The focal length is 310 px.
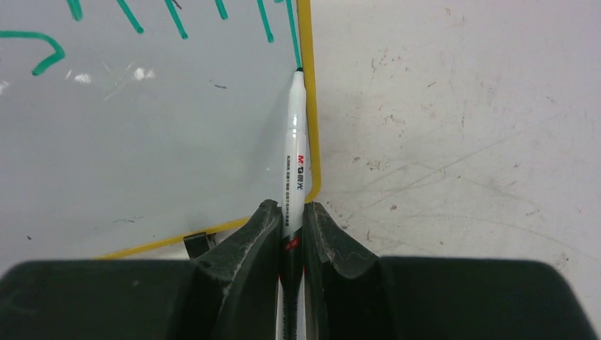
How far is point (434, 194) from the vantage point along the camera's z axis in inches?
9.04

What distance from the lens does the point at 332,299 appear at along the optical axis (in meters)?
0.05

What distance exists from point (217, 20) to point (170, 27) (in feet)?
0.06

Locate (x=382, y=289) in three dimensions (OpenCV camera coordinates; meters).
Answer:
(0.009, 0.012, 0.031)

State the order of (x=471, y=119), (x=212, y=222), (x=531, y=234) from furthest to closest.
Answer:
(x=471, y=119)
(x=531, y=234)
(x=212, y=222)

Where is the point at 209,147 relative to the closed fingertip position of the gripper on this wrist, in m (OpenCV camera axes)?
(-0.041, -0.029, 0.003)

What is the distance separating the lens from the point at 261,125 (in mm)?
148

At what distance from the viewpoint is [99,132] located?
0.445 feet

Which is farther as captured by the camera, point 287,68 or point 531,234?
point 531,234

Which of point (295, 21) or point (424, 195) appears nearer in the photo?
point (295, 21)

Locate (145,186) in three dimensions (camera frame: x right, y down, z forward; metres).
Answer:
(-0.080, 0.009, 0.161)

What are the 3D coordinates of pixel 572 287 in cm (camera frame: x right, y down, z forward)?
(19.6, 8.4, 21.7)

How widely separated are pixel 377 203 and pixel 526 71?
187 millimetres

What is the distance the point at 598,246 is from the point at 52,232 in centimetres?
36.5

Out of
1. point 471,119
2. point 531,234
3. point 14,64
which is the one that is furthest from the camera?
point 471,119

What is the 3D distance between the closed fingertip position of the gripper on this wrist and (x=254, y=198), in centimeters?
4.3

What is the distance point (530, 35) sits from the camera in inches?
11.05

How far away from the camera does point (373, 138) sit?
0.786 feet

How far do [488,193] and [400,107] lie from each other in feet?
0.31

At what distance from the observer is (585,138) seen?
25.3cm

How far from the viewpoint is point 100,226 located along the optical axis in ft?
0.56

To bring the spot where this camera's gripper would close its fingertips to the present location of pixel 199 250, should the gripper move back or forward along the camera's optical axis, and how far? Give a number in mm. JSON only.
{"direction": "forward", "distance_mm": 34}

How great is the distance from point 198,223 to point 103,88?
0.09 m

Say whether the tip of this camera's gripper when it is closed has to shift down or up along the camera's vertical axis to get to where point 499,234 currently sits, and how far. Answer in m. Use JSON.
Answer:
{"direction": "down", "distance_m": 0.029}

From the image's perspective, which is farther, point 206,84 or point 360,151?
point 360,151

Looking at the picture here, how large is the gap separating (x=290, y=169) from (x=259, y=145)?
0.03m

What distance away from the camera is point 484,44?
27.4cm
